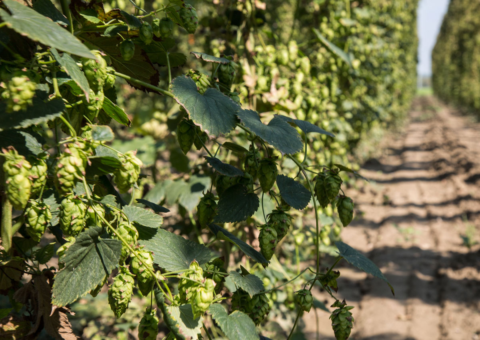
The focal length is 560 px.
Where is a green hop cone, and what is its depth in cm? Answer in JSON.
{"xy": [121, 291], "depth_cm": 43.4}
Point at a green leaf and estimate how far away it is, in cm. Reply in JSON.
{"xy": [85, 266], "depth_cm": 43.3}
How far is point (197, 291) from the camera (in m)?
0.434
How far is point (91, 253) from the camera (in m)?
0.436
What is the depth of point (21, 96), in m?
0.381
